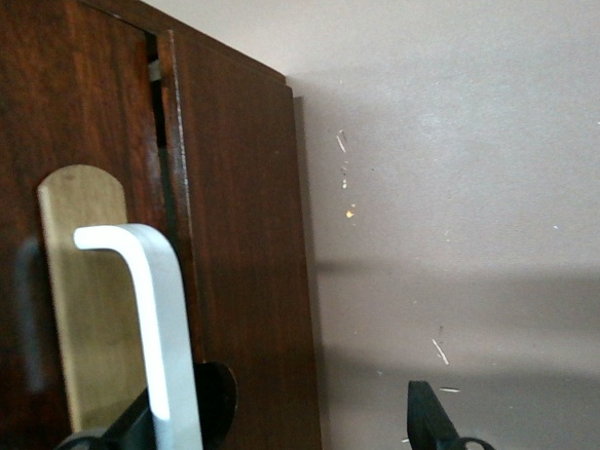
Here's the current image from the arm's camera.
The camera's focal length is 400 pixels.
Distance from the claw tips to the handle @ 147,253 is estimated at 3.3 in.
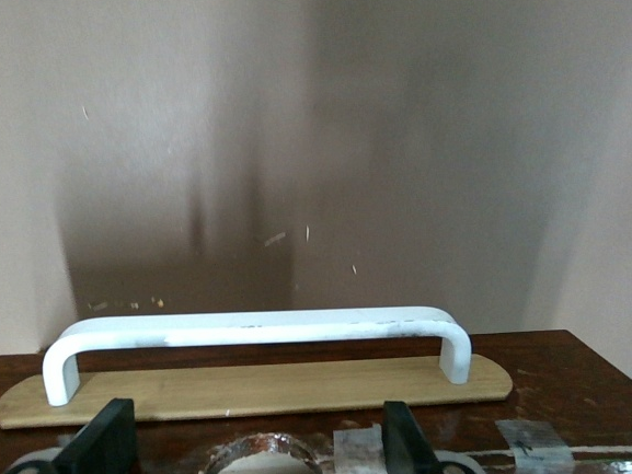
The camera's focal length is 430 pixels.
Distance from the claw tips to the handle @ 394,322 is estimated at 2.5 in.
